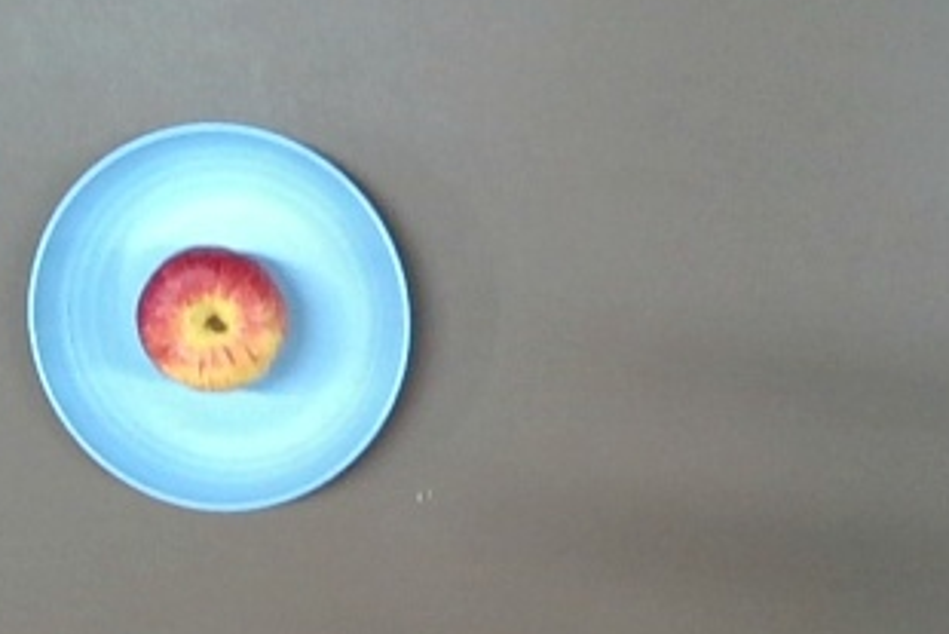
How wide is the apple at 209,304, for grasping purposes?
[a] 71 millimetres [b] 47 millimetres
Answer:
[a]
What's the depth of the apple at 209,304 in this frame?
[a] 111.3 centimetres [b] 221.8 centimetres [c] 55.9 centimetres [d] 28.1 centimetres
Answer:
[c]
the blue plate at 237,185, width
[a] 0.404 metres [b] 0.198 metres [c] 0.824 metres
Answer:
[b]
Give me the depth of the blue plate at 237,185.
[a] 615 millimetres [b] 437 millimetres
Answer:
[a]
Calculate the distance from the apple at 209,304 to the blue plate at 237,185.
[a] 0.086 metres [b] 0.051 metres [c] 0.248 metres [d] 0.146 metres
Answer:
[a]
